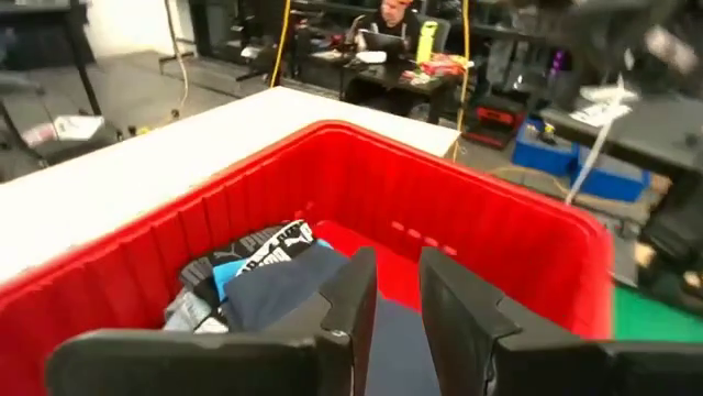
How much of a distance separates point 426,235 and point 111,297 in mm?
424

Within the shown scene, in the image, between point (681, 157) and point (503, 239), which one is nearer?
point (503, 239)

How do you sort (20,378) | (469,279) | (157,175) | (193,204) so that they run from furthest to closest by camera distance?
(157,175)
(193,204)
(20,378)
(469,279)

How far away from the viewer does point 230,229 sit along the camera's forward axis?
46.4cm

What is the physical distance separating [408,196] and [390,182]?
36 millimetres

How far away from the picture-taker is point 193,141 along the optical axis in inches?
37.56

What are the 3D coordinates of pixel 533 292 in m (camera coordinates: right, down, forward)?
(0.252, 0.127, 0.498)

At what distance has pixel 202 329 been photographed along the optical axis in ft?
1.200

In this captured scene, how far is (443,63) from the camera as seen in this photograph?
2.176m

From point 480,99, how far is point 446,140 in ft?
8.459

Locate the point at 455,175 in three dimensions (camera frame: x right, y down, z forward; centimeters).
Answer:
(14.3, -3.8, 50.6)

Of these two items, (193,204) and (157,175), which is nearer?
(193,204)

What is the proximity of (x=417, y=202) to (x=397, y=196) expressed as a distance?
3.6 centimetres

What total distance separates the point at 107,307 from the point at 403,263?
0.422 m

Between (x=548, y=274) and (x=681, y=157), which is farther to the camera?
(x=681, y=157)

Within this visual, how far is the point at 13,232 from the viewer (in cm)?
60.6

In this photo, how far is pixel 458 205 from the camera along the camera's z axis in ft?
1.710

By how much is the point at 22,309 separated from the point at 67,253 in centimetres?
5.1

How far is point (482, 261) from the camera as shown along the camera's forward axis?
1.763 ft

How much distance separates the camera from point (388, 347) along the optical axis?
380 millimetres

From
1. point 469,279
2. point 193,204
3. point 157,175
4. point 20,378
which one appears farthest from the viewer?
point 157,175

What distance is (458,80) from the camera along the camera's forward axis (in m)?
2.207

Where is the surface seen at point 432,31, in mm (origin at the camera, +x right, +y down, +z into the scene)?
(457, -1002, 2081)
